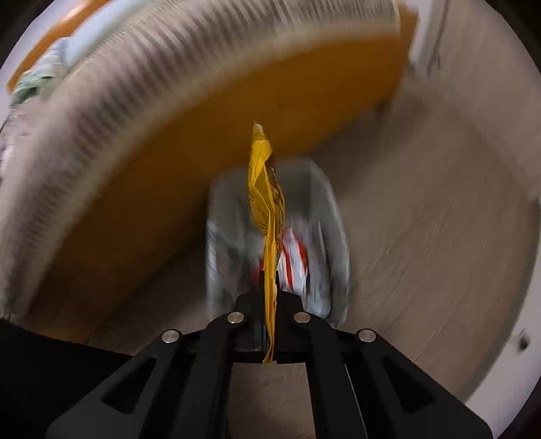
How much distance separates the camera from the point at (226, 99)?
A. 141 millimetres B. 401 millimetres C. 84 millimetres D. 238 millimetres
D
Tell me the distance from the viewpoint to the point at (389, 244).
A. 905 millimetres B. 244 millimetres C. 470 millimetres D. 127 millimetres
C
What's the z-distance of the point at (340, 106) from the camera?
A. 427 millimetres B. 119 millimetres C. 225 millimetres
A
